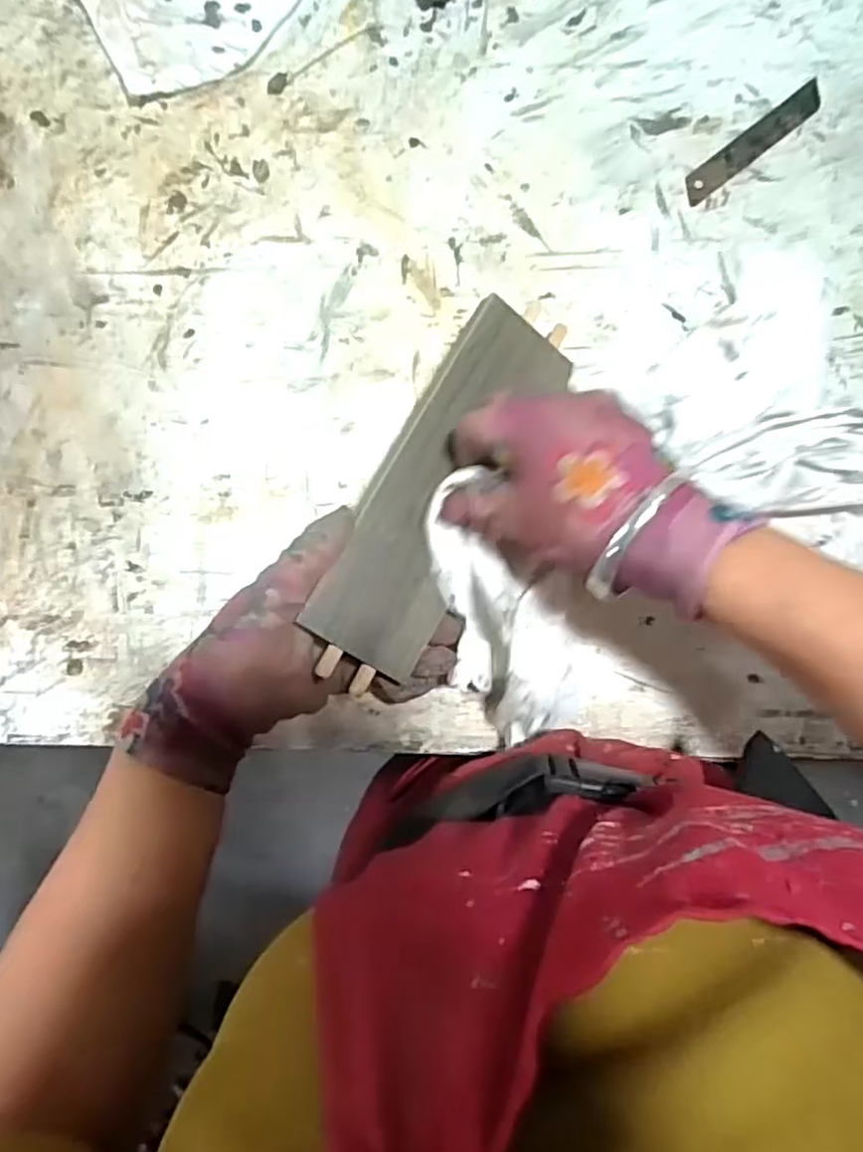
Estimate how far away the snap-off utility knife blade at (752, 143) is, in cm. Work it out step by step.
Endpoints: (687, 194), (819, 92)
True size ≈ 10.0 cm
Apparent size = √((819 - 687)² + (194 - 92)²) = 167 px
Focal length ≈ 680 px
Depth = focal length × true size / apparent size = 680 × 10.0 / 167 = 40.7 cm
